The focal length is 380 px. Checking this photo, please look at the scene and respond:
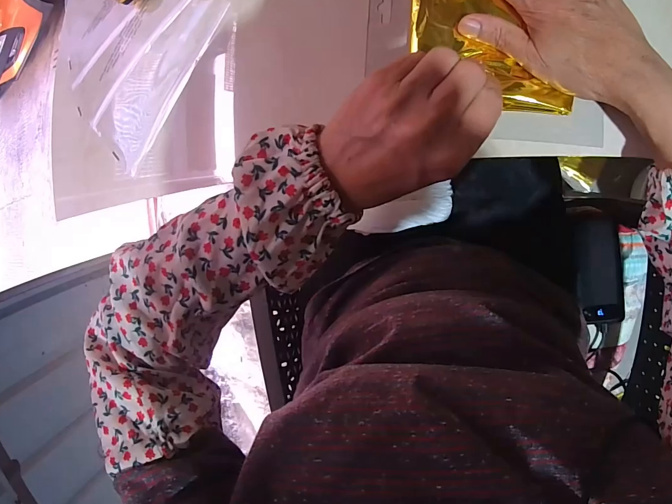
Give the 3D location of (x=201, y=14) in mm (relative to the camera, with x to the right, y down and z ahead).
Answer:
(-132, -202, 276)

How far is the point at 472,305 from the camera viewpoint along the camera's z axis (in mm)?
307

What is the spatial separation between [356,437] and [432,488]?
57mm

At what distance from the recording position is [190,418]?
9.17 inches

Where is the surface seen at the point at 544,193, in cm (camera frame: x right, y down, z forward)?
(23.0, -6.9, 38.1)

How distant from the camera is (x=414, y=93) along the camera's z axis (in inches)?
6.90

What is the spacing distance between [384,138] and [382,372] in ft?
0.55

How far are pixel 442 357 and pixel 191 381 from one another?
7.81 inches

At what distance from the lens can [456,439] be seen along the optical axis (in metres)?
0.20

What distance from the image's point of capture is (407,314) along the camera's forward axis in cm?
32.2

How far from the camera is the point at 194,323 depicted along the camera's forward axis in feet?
0.83

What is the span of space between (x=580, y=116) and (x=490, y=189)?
19.9 centimetres

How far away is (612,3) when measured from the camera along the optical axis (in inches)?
6.20

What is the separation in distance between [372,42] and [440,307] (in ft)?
0.72

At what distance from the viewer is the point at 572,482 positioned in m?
0.16

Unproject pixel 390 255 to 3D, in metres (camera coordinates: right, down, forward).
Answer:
(0.061, 0.004, 0.428)

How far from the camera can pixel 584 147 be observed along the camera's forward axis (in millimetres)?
207

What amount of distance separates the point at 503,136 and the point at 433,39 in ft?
0.27
